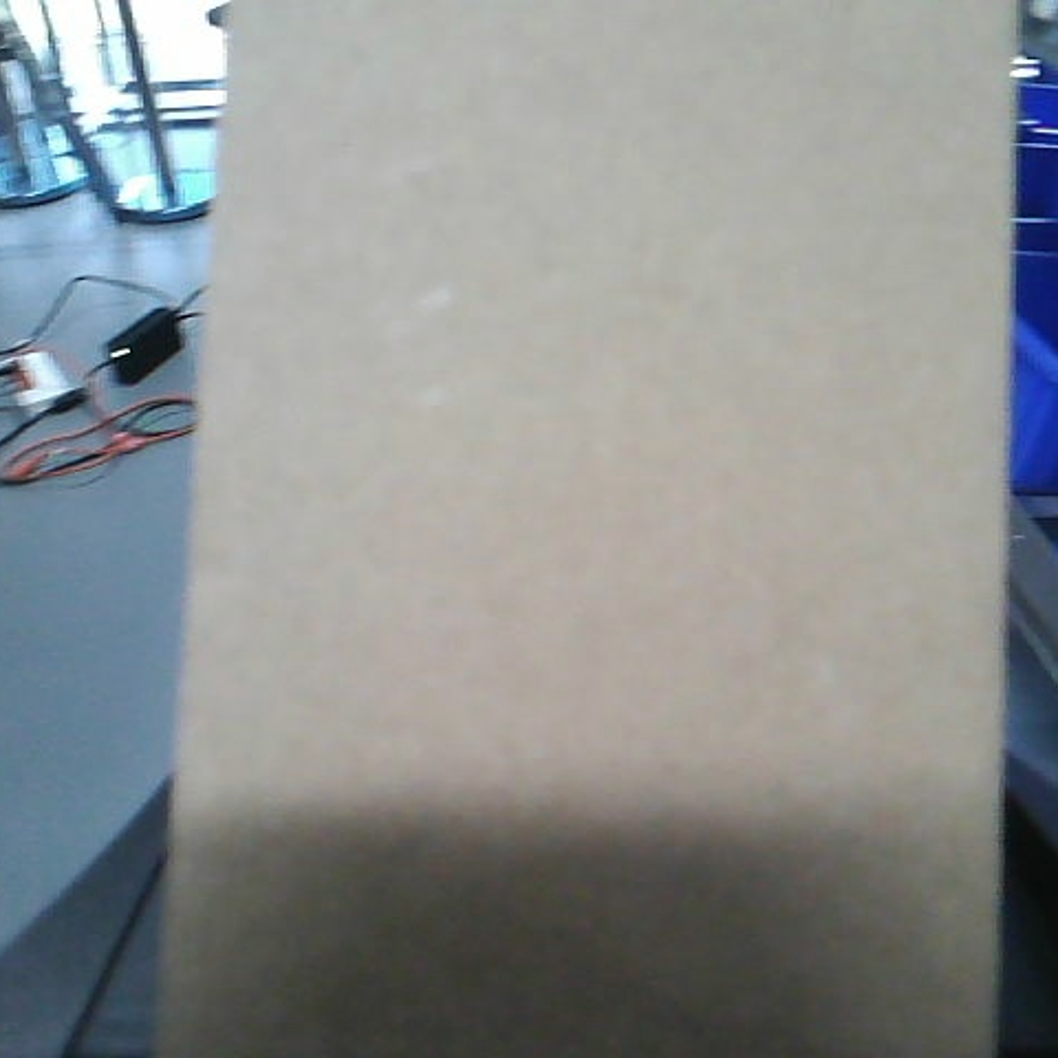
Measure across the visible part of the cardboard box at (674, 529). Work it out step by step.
Real size ≈ 5.5 cm
Edge pixels: (194, 521), (1002, 536)
Apparent size = √((1002 - 194)² + (536 - 521)²) = 808 px
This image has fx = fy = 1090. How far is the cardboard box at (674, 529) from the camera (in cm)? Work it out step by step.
Distance = focal length × real size / apparent size = 1090 × 5.5 / 808 = 7.4 cm
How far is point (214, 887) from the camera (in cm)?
7.3
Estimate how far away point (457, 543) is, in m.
0.07
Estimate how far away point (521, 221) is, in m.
0.08
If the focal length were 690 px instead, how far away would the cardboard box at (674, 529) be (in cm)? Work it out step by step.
Distance = focal length × real size / apparent size = 690 × 5.5 / 808 = 4.7 cm
